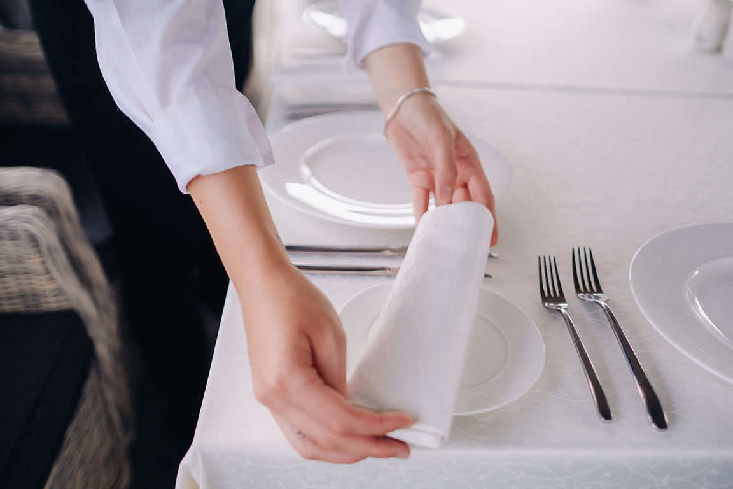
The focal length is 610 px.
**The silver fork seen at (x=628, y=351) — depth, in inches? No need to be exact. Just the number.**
22

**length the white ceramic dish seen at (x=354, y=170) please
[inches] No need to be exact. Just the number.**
13

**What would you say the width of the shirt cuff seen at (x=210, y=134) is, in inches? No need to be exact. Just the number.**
4

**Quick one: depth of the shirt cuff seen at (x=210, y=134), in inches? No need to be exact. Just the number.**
21

